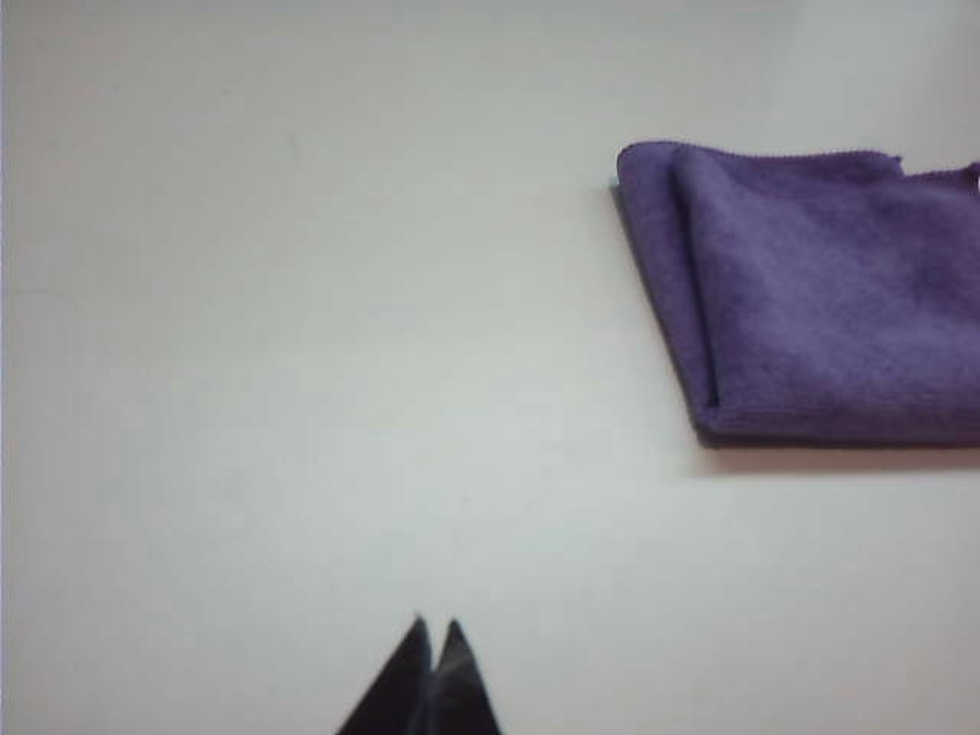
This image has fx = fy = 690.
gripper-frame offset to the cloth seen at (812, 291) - Right 5 inches, down 1 inch and forward 7 inches
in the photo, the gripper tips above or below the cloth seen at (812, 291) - Below
